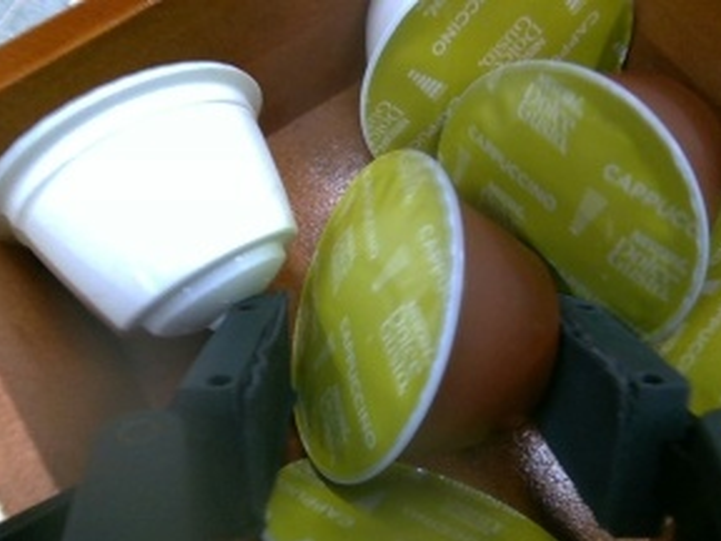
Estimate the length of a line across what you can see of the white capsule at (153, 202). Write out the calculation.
True size ≈ 4.1 cm
Edges: (53, 269), (260, 132)
Size in pixels = √((260 − 53)² + (269 − 132)²) = 248 px
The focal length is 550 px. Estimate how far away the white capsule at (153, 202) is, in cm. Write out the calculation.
Distance = focal length × true size / size in pixels = 550 × 4.1 / 248 = 9.1 cm
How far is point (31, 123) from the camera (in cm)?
8.9
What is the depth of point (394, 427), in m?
0.07
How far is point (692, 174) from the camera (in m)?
0.08
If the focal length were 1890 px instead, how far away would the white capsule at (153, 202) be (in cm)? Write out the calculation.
Distance = focal length × true size / size in pixels = 1890 × 4.1 / 248 = 31.2 cm
